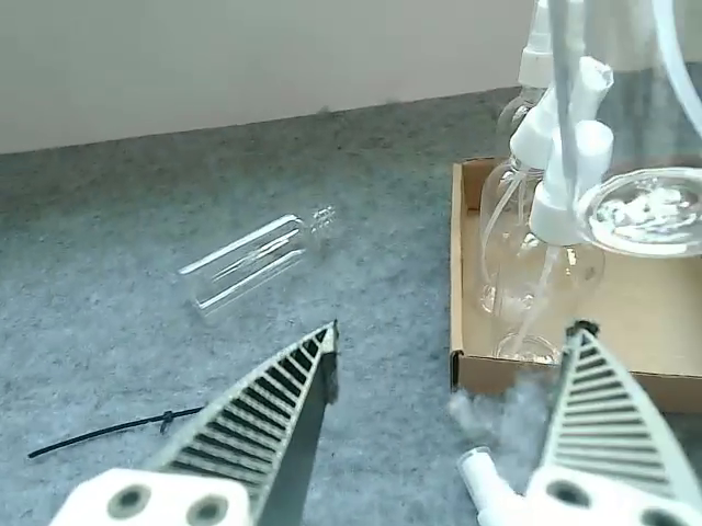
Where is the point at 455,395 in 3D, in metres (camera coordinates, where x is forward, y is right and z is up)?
(0.259, 0.055, -0.069)

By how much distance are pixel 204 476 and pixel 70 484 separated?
0.222 metres

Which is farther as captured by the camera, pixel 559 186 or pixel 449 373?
pixel 449 373

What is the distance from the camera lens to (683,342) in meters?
0.261

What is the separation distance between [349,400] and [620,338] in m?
0.150

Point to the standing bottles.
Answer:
(510, 251)

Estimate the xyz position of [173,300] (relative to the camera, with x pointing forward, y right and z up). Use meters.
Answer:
(0.332, -0.118, -0.025)

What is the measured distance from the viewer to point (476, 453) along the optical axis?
0.226 metres

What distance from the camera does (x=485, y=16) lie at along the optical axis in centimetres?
42.6

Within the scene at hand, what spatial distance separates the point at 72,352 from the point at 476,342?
0.248 m

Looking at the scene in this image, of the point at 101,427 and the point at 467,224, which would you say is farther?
the point at 467,224

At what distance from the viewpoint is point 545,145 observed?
205mm

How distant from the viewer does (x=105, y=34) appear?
42.7cm

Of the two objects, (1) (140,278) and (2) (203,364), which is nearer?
(2) (203,364)

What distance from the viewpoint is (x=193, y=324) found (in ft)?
1.036

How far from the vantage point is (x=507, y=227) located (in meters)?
0.254

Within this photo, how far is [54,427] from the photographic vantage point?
0.911ft

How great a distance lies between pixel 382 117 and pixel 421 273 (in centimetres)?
20.0
